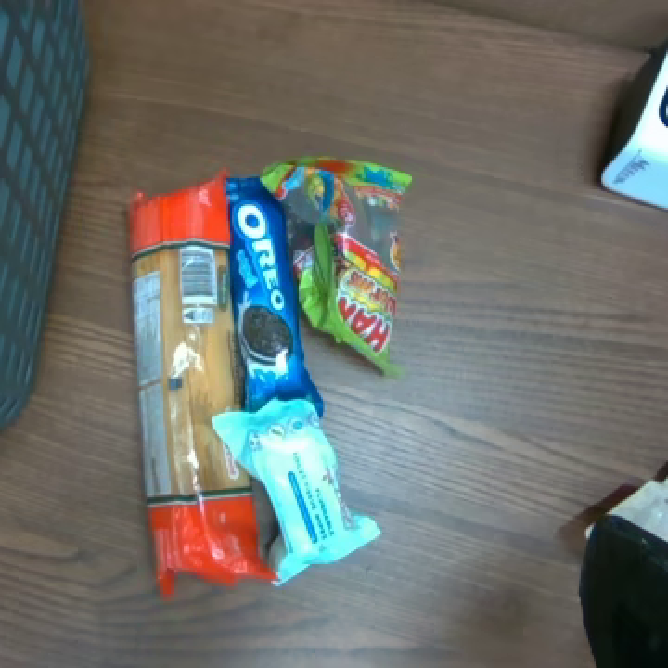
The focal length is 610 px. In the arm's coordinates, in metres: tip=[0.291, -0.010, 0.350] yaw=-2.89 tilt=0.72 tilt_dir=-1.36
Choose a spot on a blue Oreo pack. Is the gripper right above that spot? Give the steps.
Blue Oreo pack: at (262, 281)
Spot straight below the gripper: (234, 511)
Gap right in the picture ≈ 0.016 m
Gap up in the picture ≈ 0.164 m
Picture right, in the arm's axes = (cos(yaw), sin(yaw)) = (cos(-2.89), sin(-2.89)) = (-0.969, -0.249)
Picture up, in the arm's axes = (-sin(yaw), cos(yaw)) = (0.249, -0.969)
Move = gap right * picture right + gap up * picture up = 0.016 * (-0.969, -0.249) + 0.164 * (0.249, -0.969) = (0.025, -0.163) m
New position = tip + move = (0.291, -0.010) + (0.025, -0.163) = (0.316, -0.173) m
Distance to move = sqrt(0.025^2 + (-0.163)^2) = 0.165 m
Lined up (within 0.02 m)? 0.165 >= 0.02, so no
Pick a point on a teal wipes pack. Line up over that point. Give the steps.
Teal wipes pack: at (275, 438)
Spot straight below the gripper: (234, 511)
Gap right in the picture ≈ 0.026 m
Gap up in the picture ≈ 0.048 m
Picture right, in the arm's axes = (cos(yaw), sin(yaw)) = (cos(-2.89), sin(-2.89)) = (-0.969, -0.249)
Picture up, in the arm's axes = (-sin(yaw), cos(yaw)) = (0.249, -0.969)
Move = gap right * picture right + gap up * picture up = 0.026 * (-0.969, -0.249) + 0.048 * (0.249, -0.969) = (-0.013, -0.053) m
New position = tip + move = (0.291, -0.010) + (-0.013, -0.053) = (0.278, -0.063) m
Distance to move = sqrt((-0.013)^2 + (-0.053)^2) = 0.055 m
Lined up already (within 0.02 m)? 0.055 >= 0.02, so no
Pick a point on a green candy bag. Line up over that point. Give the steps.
Green candy bag: at (340, 195)
Spot straight below the gripper: (234, 511)
Gap right in the picture ≈ 0.069 m
Gap up in the picture ≈ 0.217 m
Picture right, in the arm's axes = (cos(yaw), sin(yaw)) = (cos(-2.89), sin(-2.89)) = (-0.969, -0.249)
Picture up, in the arm's axes = (-sin(yaw), cos(yaw)) = (0.249, -0.969)
Move = gap right * picture right + gap up * picture up = 0.069 * (-0.969, -0.249) + 0.217 * (0.249, -0.969) = (-0.013, -0.227) m
New position = tip + move = (0.291, -0.010) + (-0.013, -0.227) = (0.278, -0.237) m
Distance to move = sqrt((-0.013)^2 + (-0.227)^2) = 0.227 m
Lined up already (within 0.02 m)? 0.227 >= 0.02, so no
